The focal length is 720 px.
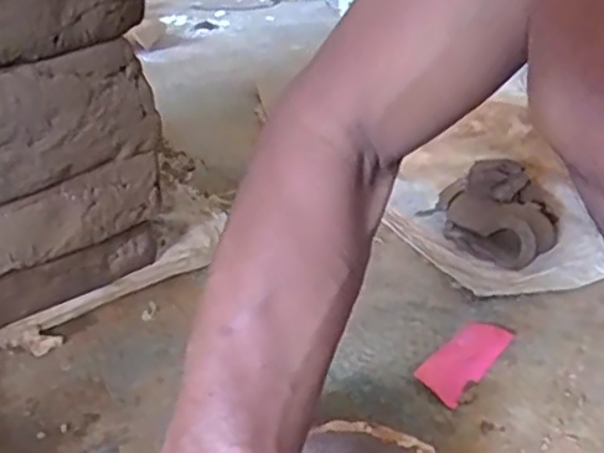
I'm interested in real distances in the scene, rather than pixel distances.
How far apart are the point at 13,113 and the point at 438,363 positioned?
0.406m

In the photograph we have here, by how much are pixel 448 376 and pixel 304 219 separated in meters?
0.319

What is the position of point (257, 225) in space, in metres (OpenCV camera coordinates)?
(-0.021, -0.001, 0.338)

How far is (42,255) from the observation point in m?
0.644

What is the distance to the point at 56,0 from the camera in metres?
0.550

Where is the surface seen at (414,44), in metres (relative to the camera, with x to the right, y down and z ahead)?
(0.049, -0.079, 0.310)

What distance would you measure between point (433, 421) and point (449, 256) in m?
0.233

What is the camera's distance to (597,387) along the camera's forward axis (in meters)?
0.590

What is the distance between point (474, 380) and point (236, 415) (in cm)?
34.4

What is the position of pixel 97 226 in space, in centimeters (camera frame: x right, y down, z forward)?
(-19.0, 0.0, 66.6)

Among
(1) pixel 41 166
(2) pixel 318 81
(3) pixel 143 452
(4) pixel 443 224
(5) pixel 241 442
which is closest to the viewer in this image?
(5) pixel 241 442

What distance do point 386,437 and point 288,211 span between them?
0.204 metres

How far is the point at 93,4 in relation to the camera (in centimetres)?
57.4

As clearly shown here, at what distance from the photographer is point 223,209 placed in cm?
86.6

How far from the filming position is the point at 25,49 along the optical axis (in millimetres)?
554

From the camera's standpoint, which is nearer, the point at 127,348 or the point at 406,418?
the point at 406,418

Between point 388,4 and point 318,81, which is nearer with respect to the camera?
point 388,4

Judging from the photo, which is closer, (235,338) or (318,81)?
(235,338)

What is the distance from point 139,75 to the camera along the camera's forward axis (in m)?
0.642

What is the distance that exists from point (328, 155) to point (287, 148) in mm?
24

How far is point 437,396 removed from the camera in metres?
0.583

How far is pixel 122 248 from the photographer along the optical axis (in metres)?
0.723

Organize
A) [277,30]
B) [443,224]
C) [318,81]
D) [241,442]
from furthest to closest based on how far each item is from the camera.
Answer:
1. [277,30]
2. [443,224]
3. [318,81]
4. [241,442]
